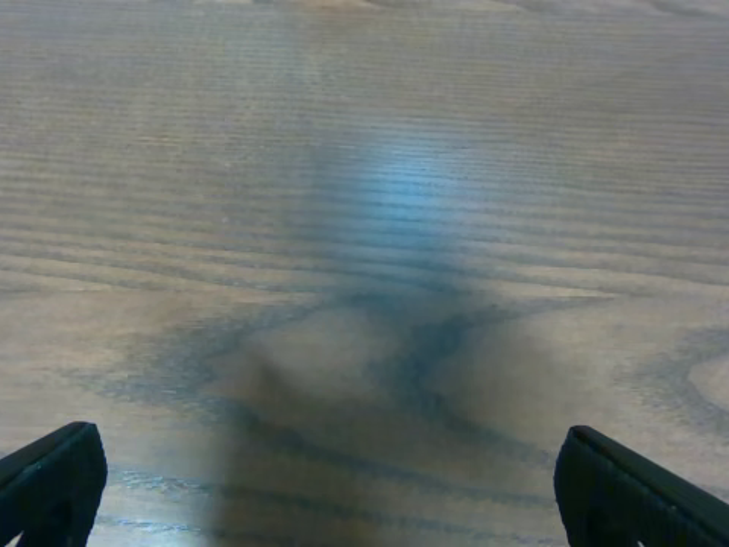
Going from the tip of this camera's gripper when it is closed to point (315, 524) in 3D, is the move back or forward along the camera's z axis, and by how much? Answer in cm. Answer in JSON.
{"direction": "forward", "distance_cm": 8.2}

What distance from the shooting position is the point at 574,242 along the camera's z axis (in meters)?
0.233

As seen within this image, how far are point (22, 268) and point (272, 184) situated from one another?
118 millimetres

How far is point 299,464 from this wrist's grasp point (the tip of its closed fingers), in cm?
9.9

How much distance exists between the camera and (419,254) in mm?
224

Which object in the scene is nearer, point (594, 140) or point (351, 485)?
point (351, 485)

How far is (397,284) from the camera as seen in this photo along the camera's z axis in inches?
8.55

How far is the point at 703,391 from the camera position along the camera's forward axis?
0.688ft

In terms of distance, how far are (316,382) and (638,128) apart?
0.211 meters

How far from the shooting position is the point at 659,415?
0.204 m

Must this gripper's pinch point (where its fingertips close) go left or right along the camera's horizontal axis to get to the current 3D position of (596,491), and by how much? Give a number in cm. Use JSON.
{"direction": "right", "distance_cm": 4.6}

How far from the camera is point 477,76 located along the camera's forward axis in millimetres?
271

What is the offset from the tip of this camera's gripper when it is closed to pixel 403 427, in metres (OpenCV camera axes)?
(0.023, 0.026, 0.099)

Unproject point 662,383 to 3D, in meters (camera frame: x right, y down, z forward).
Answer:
(0.121, 0.045, 0.209)

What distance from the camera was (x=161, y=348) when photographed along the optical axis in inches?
7.76

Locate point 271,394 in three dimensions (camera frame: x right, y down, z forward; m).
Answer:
(-0.037, 0.048, 0.194)

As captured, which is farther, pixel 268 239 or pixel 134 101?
pixel 134 101

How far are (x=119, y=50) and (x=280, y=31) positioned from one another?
0.090 metres

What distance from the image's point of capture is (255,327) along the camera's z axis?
204 mm

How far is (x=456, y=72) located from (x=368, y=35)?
5.4cm

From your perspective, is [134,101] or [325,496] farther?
[134,101]

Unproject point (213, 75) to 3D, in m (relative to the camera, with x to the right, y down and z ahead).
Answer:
(-0.081, -0.106, 0.258)

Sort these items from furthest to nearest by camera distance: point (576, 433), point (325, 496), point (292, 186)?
point (292, 186), point (325, 496), point (576, 433)

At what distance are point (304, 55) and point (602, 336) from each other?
0.671ft

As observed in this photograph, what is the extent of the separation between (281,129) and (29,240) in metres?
0.129

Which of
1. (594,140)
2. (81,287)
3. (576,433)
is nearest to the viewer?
(576,433)

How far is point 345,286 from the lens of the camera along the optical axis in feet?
0.705
